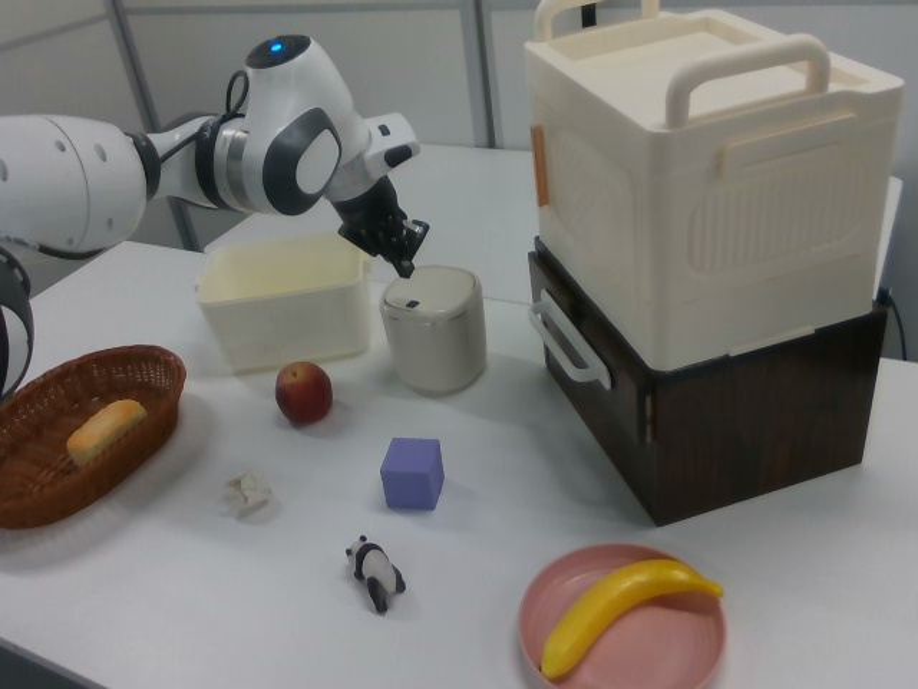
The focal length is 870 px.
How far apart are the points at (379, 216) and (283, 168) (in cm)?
19.2
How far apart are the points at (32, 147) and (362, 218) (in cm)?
43.7
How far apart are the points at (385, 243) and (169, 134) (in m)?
0.292
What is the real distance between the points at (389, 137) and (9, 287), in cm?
49.2
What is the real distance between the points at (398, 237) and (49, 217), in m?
0.490
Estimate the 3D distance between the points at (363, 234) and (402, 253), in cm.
5.7
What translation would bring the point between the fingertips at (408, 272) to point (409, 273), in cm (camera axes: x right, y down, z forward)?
0.3, 0.3, -1.3
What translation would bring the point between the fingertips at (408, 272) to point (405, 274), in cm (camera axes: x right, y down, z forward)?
-0.3, 0.5, -1.4
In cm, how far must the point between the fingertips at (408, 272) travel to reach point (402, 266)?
2.7
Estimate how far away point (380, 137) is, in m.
0.970
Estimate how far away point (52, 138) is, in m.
0.638
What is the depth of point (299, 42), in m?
0.868
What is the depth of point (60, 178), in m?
0.631
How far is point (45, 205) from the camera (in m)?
0.624
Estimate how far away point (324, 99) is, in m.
0.885
